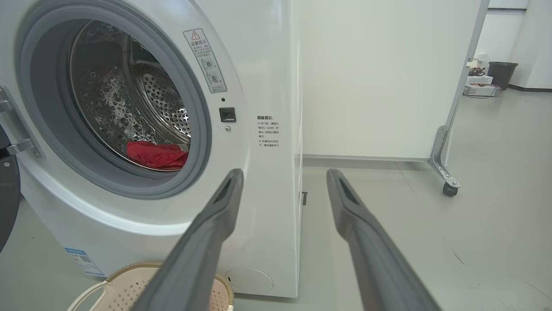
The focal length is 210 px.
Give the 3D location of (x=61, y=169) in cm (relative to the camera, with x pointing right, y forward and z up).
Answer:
(-43.2, 41.2, -2.7)

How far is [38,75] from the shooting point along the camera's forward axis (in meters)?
0.35

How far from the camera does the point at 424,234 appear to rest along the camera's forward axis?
27.08 inches

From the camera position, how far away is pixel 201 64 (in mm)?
300

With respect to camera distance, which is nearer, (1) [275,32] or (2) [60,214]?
(1) [275,32]

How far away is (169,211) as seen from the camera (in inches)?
16.98

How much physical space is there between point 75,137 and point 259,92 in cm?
40.6

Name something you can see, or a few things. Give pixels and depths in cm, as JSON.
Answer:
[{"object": "dark bin", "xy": [502, 74], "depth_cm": 285.4}]

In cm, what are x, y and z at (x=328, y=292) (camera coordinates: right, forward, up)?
(14.0, 53.5, -36.3)

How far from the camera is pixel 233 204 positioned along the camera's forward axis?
90mm

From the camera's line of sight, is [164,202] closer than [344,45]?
Yes

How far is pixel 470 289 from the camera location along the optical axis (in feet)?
1.67

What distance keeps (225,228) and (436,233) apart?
34.02 inches

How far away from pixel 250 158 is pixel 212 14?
188mm

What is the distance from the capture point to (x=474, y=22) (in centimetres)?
73.8

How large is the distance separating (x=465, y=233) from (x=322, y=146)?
63.2 cm

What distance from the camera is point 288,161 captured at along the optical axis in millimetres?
329
